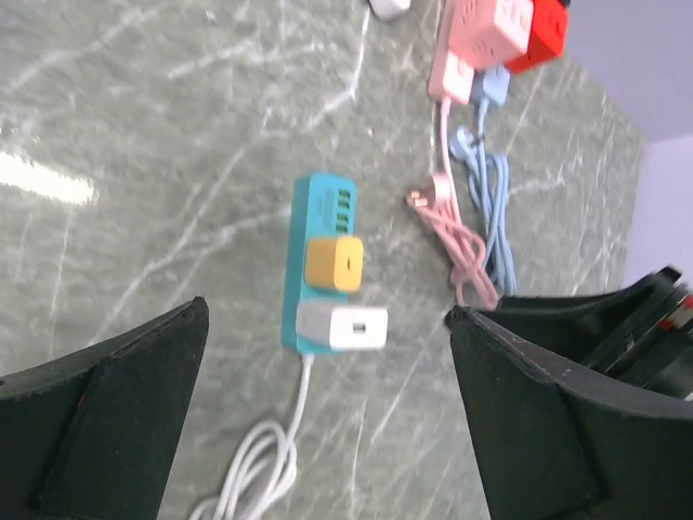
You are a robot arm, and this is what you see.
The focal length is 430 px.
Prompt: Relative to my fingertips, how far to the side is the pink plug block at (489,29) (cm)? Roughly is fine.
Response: Right: 15 centimeters

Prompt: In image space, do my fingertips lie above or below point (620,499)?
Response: Above

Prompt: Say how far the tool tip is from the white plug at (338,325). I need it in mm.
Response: 168 millimeters

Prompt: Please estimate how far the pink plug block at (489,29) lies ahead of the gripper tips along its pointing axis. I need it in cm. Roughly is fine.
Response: 37 centimeters

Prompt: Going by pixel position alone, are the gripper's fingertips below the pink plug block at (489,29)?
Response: Yes

